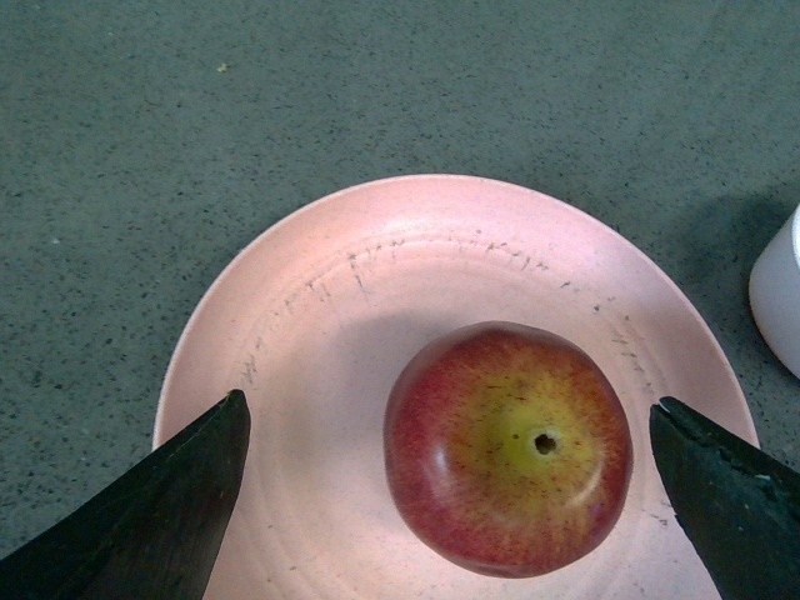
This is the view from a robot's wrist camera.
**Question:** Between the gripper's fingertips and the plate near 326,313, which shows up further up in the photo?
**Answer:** the plate near 326,313

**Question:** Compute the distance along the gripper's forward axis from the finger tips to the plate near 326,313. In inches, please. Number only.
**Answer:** 4.5

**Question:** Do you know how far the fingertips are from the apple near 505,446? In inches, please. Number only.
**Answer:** 1.6

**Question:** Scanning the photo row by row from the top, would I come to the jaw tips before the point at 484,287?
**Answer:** no

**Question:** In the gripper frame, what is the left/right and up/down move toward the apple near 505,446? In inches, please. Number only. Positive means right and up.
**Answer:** (0.8, -1.2)

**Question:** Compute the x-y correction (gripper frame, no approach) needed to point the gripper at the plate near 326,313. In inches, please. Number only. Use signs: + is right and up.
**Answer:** (-1.6, -1.8)

